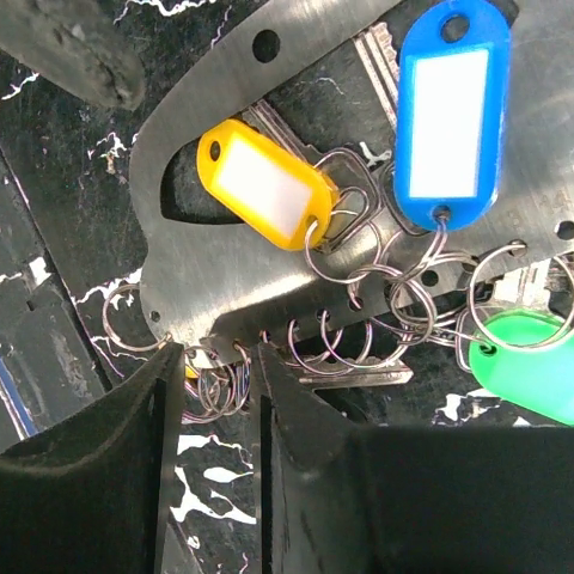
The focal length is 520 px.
Q1. To widen the gap between the yellow key at 273,190 and the blue key at 457,47 by nudging only the blue key at 457,47, which side of the blue key at 457,47 do you touch, left or right, in the camera's view?
A1. left

Q2. Starting at the yellow key at 273,190 in the picture, which direction, left or right, leads horizontally to the blue key at 457,47?
A2. right

